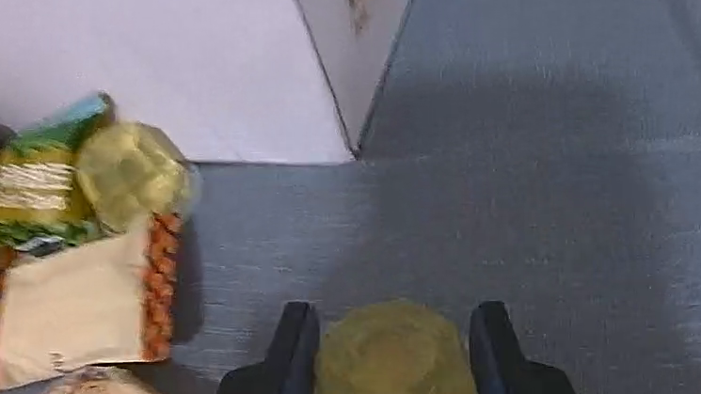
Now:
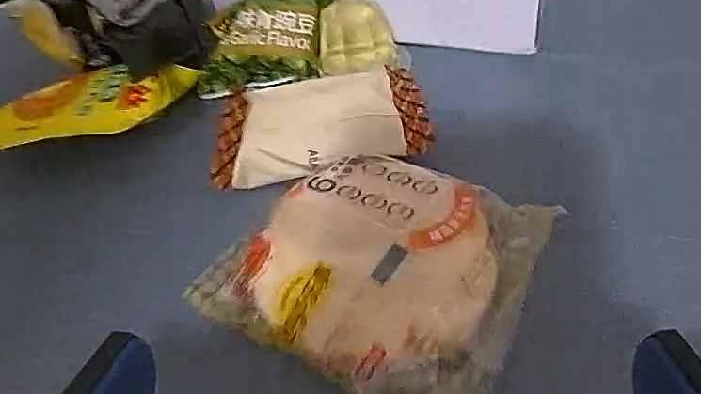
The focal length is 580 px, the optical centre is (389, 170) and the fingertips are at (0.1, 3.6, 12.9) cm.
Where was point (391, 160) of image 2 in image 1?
[118, 376]
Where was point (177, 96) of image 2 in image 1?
out of view
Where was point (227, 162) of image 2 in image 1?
out of view
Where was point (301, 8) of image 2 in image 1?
[53, 157]
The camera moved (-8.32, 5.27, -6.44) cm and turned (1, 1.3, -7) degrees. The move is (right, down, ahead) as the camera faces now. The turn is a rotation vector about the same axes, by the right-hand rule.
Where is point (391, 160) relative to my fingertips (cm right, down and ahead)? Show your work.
Same point in image 1: (118, 376)
Lens distortion: too large to triangulate
Depth ≈ 19.9 cm
Right of the camera = (x − centre x) × depth ÷ focal length = (391 − 389) × 19.9 ÷ 580 = 0.1 cm
Down from the camera = (y − centre y) × depth ÷ focal length = (160 − 170) × 19.9 ÷ 580 = -0.3 cm
From the fingertips = (right, down, depth) − fingertips = (0.1, -0.3, 19.9) − (0.1, 3.6, 12.9) = (0.0, -3.9, 7.0) cm
Between the fingers? no
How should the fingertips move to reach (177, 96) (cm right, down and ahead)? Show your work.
Same point in image 1: out of view, so can't triangulate
Depth ≈ 25.2 cm
Right of the camera ≈ -9.7 cm
Down from the camera ≈ -3.4 cm
From the fingertips = (right, down, depth) − fingertips = (-9.7, -3.4, 25.2) − (0.1, 3.6, 12.9) = (-9.8, -7.0, 12.3) cm
Between the fingers? no
